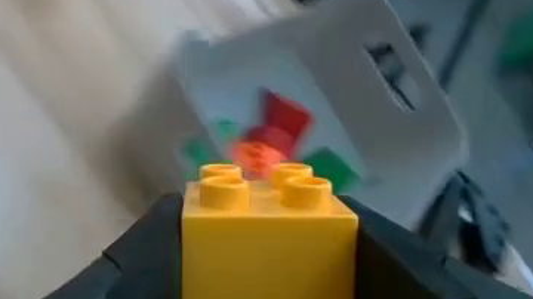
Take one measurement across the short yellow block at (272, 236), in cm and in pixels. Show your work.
True span ~ 3.2 cm
Edge pixels: (182, 236), (357, 236)
Span in the image = 357 - 182 = 175 px
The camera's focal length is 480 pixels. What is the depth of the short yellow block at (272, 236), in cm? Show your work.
Depth = focal length * true span / span in the image = 480 * 3.2 / 175 = 8.8 cm
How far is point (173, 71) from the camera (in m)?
0.204
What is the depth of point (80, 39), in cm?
27.4
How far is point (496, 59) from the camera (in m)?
2.854
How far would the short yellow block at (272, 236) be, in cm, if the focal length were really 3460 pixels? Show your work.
Depth = focal length * true span / span in the image = 3460 * 3.2 / 175 = 63.3 cm
